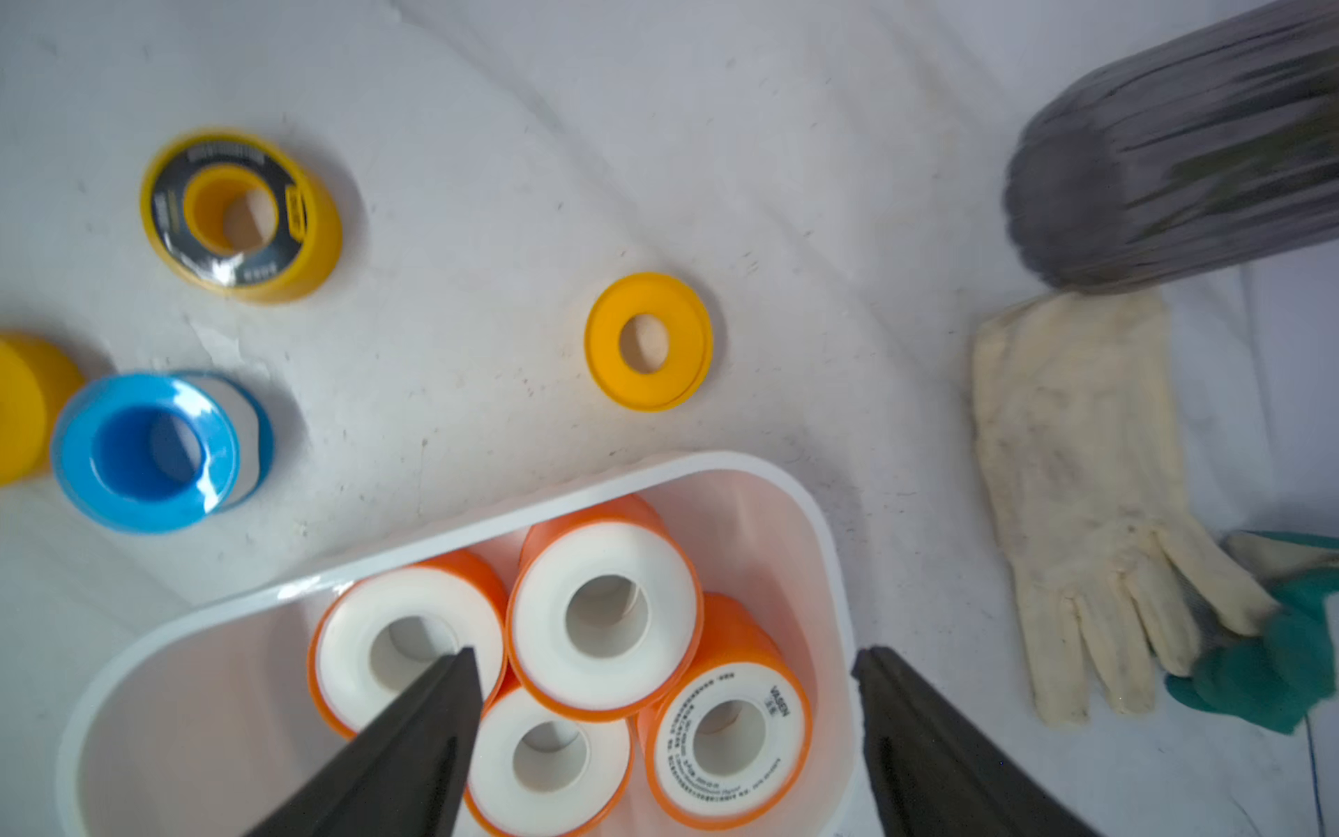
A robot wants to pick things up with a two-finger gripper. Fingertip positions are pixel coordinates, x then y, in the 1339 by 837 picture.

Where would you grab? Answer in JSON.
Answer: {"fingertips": [[552, 368], [732, 322]]}

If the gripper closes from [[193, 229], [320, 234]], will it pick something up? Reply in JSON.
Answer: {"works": false, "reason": "too_narrow"}

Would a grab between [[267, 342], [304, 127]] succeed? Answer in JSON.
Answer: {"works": true}

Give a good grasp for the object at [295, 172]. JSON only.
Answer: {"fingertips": [[220, 324], [299, 130]]}

